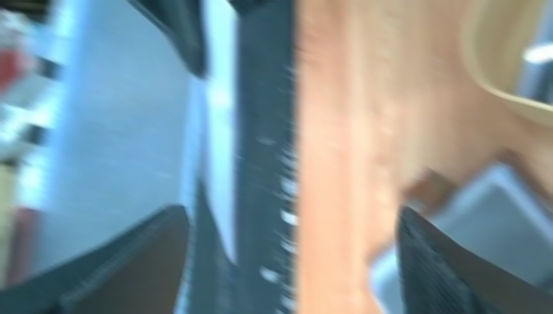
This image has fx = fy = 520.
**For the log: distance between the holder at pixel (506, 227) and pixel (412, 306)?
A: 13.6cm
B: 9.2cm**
A

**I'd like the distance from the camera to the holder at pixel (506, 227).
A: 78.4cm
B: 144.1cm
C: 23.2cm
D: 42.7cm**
C

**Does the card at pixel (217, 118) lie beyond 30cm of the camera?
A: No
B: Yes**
A

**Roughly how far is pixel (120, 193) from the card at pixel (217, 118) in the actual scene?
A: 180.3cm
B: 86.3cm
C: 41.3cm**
C

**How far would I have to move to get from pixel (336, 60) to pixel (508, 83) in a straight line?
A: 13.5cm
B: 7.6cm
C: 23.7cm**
A

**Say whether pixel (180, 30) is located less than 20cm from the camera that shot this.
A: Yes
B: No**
A

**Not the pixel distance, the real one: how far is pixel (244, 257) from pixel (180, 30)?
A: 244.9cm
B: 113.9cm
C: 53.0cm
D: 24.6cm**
D

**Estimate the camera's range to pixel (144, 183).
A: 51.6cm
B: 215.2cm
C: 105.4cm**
A

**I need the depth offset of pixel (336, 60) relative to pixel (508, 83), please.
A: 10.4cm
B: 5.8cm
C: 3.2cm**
A

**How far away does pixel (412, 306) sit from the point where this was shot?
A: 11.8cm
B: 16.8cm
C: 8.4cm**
A

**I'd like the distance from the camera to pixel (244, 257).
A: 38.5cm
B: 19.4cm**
A

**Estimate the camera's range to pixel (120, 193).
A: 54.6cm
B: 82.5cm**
A

